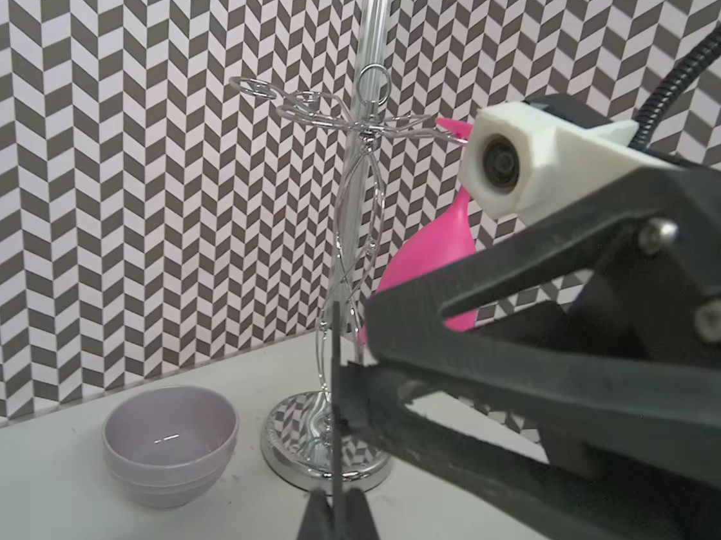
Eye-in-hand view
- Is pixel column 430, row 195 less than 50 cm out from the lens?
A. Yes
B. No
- B
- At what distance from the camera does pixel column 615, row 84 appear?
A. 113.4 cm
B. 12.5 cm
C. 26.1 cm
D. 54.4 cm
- D
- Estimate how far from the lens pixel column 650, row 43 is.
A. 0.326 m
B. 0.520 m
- B
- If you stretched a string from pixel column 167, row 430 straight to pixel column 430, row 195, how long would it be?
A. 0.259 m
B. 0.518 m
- B
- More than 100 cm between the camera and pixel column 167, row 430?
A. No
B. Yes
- A
